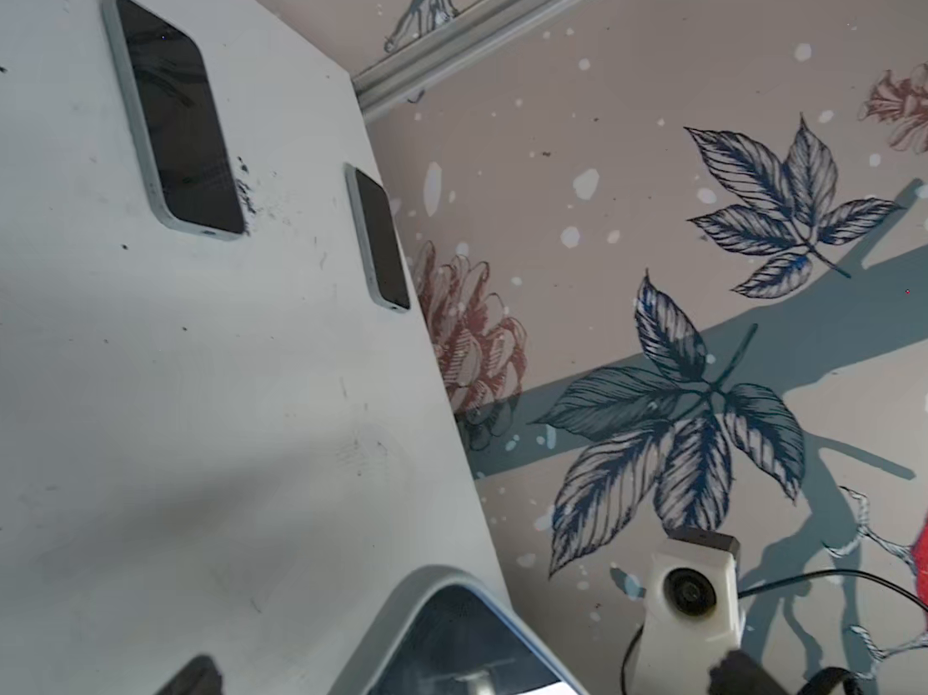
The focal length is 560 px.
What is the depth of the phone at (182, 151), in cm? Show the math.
Actual size ≈ 15.0 cm
Opposite edges: (143, 8), (204, 232)
Apparent size = √((204 − 143)² + (232 − 8)²) = 232 px
Distance from the camera = focal length × actual size / apparent size = 560 × 15.0 / 232 = 36.2 cm
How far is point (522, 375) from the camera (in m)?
0.72
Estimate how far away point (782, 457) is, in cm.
61.8
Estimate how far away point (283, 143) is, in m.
0.52
